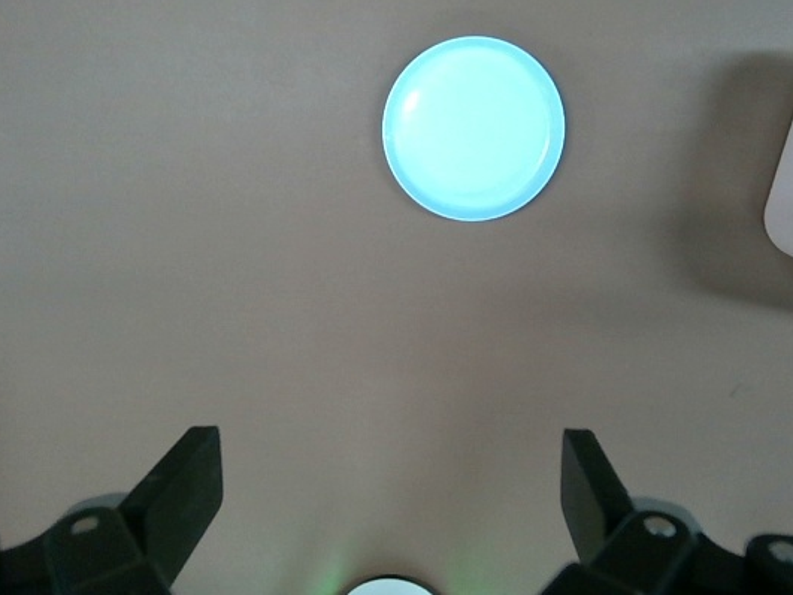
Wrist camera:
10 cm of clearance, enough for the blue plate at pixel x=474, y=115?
no
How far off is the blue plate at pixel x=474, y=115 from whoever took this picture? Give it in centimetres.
It's 60.1 cm away.
